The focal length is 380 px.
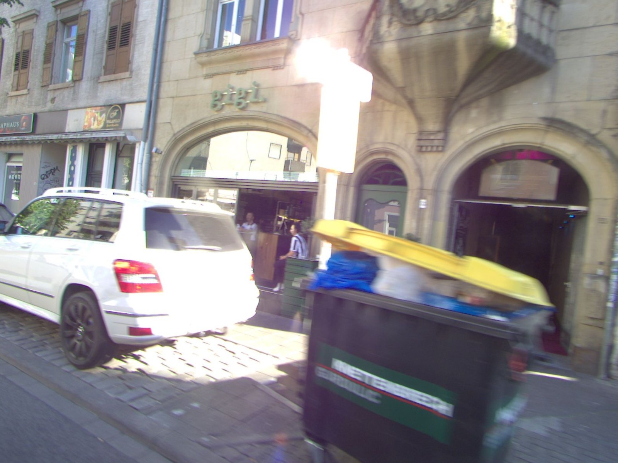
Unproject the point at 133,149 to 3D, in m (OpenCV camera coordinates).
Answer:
(-4.97, -2.24, 10.70)

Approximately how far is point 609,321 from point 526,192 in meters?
2.24

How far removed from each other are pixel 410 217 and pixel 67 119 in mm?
10858

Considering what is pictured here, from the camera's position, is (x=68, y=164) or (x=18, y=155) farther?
(x=18, y=155)

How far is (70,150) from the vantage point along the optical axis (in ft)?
38.0

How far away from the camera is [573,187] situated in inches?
393

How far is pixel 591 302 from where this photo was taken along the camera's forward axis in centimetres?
534

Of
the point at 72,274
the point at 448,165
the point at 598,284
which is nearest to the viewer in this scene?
the point at 72,274

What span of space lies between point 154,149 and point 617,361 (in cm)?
977

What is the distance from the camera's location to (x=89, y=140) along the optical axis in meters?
10.7

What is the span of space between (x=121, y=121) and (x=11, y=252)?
22.5ft

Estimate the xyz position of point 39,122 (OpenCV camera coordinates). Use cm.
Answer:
(-887, -346, 1236)

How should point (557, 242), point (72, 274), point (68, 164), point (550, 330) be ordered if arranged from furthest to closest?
1. point (557, 242)
2. point (68, 164)
3. point (72, 274)
4. point (550, 330)

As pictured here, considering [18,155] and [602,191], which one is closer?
[602,191]

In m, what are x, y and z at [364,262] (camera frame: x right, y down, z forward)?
(0.35, 0.19, 2.45)

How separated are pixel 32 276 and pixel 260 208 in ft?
33.3

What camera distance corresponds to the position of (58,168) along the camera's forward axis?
12.9 meters

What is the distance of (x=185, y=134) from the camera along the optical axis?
9.27 metres

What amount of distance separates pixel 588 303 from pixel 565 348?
1.70 metres

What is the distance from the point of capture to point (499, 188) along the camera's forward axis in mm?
6710

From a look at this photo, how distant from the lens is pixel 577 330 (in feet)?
17.9

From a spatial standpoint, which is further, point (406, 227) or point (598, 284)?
point (406, 227)

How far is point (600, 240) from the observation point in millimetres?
5493
